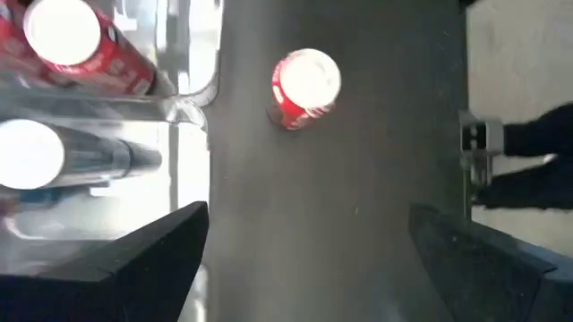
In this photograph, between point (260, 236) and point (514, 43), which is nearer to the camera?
point (260, 236)

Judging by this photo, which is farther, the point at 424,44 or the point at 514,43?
the point at 514,43

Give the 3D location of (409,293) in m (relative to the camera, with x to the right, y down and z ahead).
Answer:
(0.166, 0.178, 0.396)

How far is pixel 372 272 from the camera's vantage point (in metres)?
0.390

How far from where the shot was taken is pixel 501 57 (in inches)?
50.78

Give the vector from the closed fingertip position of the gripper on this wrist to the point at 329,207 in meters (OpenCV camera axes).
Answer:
(0.043, 0.038, 0.274)

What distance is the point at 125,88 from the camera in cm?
30.6

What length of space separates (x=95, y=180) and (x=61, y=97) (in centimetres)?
11.5

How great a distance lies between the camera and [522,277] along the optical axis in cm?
6.5

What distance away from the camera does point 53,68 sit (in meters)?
0.238

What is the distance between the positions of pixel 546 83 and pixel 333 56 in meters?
1.476

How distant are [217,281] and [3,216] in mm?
255

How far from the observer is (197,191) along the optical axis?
1.185 ft

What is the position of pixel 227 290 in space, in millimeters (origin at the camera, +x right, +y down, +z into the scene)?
(-77, 159, 366)

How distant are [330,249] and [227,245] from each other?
0.440 feet

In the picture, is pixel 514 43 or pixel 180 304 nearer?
pixel 180 304

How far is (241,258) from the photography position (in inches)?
14.50

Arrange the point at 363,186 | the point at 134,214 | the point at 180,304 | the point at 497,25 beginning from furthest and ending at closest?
1. the point at 497,25
2. the point at 363,186
3. the point at 134,214
4. the point at 180,304

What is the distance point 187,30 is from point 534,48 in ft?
5.285

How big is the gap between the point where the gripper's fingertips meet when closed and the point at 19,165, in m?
0.239

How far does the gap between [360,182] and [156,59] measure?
0.304m

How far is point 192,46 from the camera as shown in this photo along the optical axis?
0.362m

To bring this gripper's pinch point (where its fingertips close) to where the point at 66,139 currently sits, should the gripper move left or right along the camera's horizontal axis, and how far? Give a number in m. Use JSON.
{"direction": "left", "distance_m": 0.187}

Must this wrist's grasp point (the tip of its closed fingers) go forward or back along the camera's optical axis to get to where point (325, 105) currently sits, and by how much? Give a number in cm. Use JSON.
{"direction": "forward", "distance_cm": 15.0}

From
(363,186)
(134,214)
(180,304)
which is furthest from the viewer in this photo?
(363,186)

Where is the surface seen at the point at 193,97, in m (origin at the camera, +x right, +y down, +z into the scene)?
(-0.119, -0.083, 0.362)

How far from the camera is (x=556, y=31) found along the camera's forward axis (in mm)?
1325
